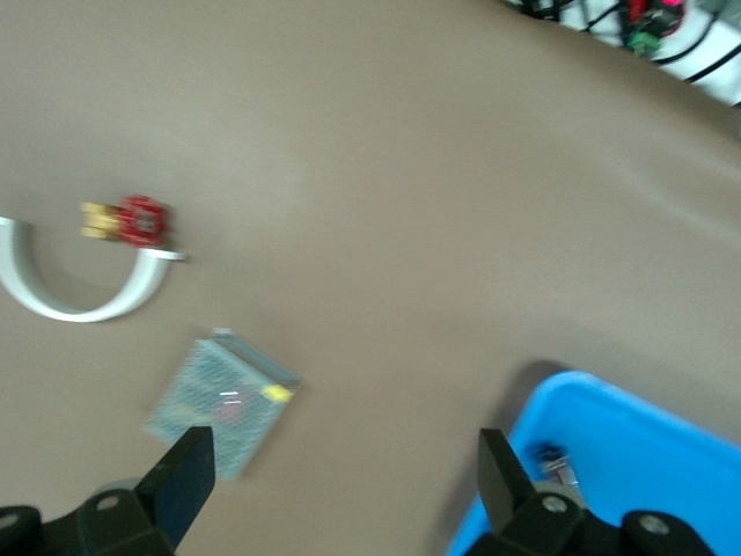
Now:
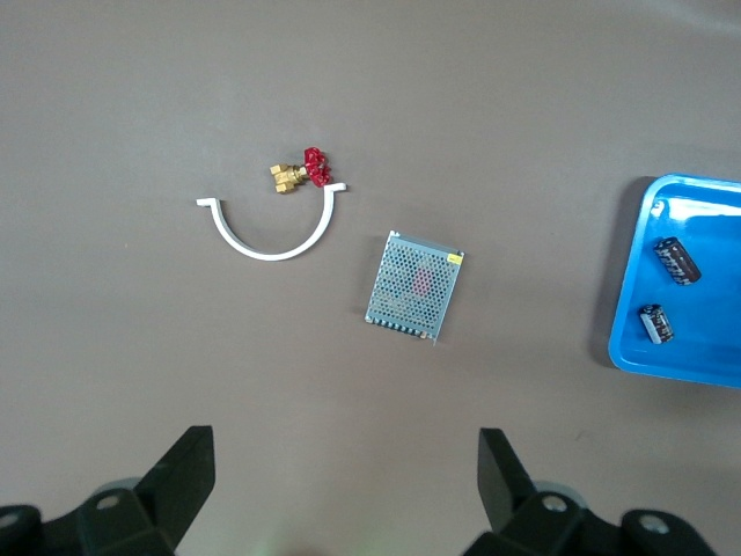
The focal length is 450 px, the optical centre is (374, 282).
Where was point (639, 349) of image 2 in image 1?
out of view
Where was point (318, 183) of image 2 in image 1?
[138, 244]
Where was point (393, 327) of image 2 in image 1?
hidden
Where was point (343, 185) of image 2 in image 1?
[172, 255]
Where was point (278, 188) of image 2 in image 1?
[92, 231]
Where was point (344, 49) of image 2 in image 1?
[229, 90]
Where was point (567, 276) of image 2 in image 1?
[423, 451]
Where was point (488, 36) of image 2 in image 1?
[405, 131]
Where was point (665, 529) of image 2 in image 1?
on the gripper
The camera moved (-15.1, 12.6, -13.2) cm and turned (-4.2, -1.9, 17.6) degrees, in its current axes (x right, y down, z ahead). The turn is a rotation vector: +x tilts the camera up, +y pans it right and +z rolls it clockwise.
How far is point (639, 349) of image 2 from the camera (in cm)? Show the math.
Same point in image 1: out of view, so can't triangulate
Estimated depth ≈ 62.3 cm
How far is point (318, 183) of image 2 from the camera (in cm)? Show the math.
Same point in image 1: (138, 244)
Lens distortion: small
With the camera's turn undone = (138, 244) rotated by (4.2, 1.9, -17.6) degrees = (150, 282)
Shift in x = 150 − 318 = -168 px
Pixels from centre = 150 − 374 = -224 px
Depth = (focal length × move right − pixels from centre × move ahead) / shift = (450 × (-15.1) − (-224) × (-13.2)) / (-168) = (-6795 − 2956.8) / (-168) = -9751.8 / (-168) = 58.0 cm
